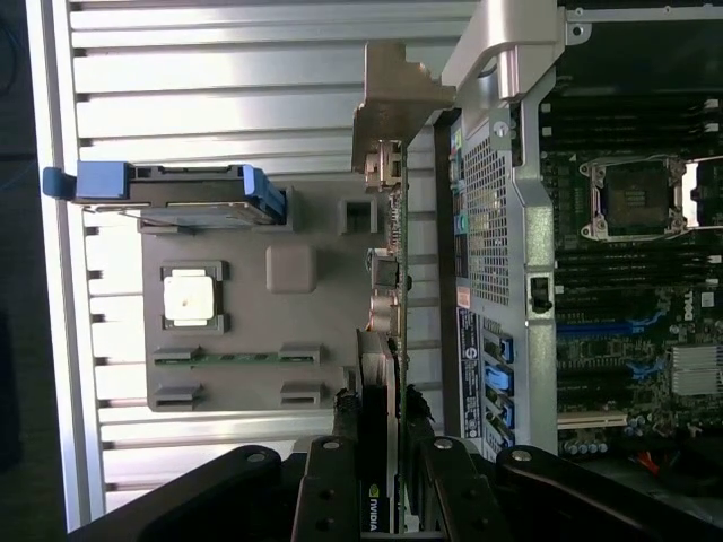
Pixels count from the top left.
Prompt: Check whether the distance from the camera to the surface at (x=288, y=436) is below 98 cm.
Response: Yes

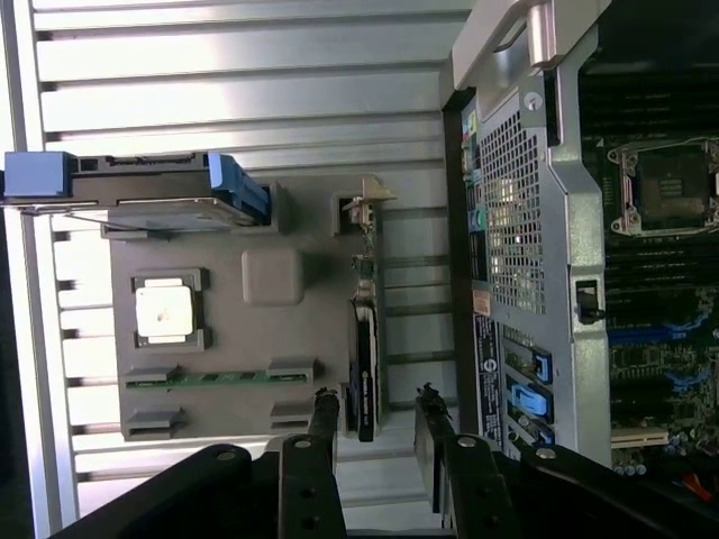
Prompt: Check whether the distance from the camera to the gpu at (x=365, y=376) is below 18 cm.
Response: No

